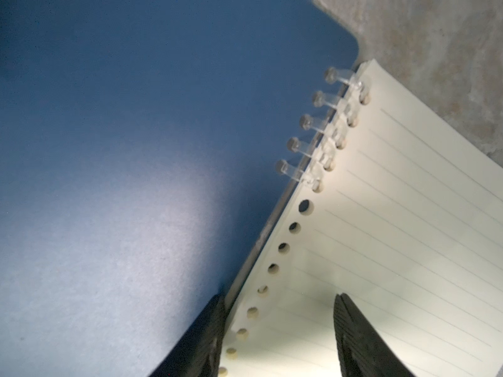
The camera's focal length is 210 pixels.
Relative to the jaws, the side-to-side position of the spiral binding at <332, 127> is 1 in to the right.
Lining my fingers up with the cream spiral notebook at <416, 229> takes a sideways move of 3 in to the right.
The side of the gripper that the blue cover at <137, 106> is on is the left.
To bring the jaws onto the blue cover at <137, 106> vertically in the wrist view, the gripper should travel 3 in up.
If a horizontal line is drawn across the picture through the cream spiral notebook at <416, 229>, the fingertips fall below it.
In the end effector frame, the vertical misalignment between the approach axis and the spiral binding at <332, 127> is 3 in up.
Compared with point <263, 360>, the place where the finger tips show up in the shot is higher.
